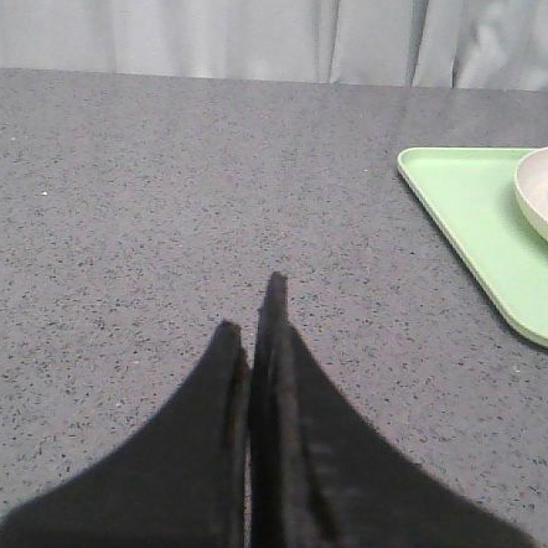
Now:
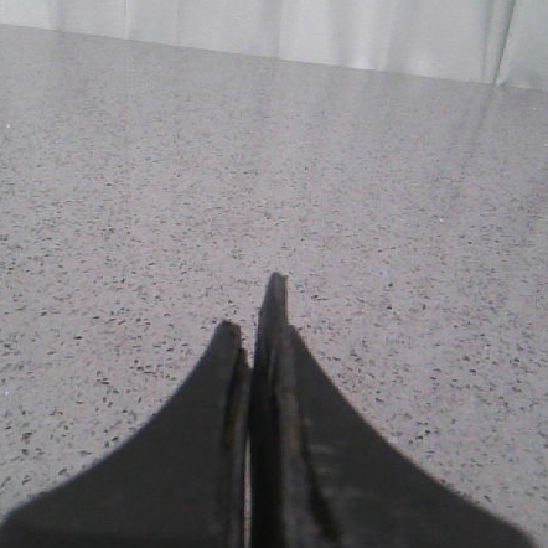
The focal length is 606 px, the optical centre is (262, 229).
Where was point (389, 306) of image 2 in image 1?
hidden
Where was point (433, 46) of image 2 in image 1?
[268, 50]
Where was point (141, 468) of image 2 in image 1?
on the gripper
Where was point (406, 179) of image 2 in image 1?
[236, 241]
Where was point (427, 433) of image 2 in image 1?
out of view
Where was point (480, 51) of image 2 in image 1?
[312, 51]
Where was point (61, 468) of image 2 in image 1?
out of view
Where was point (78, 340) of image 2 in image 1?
out of view
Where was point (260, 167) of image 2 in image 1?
[96, 251]
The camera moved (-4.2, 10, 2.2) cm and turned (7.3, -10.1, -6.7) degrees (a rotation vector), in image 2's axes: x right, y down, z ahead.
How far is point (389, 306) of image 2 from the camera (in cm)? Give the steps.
Same point in image 1: hidden, so can't triangulate
Estimated depth ≈ 26.8 cm
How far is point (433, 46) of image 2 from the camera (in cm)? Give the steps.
Same point in image 1: (268, 50)
Lens distortion: small
With the camera's turn undone = (268, 50) rotated by (-7.3, 10.1, 6.7) degrees = (391, 137)
Parallax in y = 137 - 46 = 91 px
Pixels from centre = 137 - 229 = -92 px
Depth = (focal length * move down - pixels from centre * move ahead) / parallax = (606 * 10 - (-92) * 2.2) / 91 = (6060 - (-202.4)) / 91 = 6262.4 / 91 = 68.8 cm
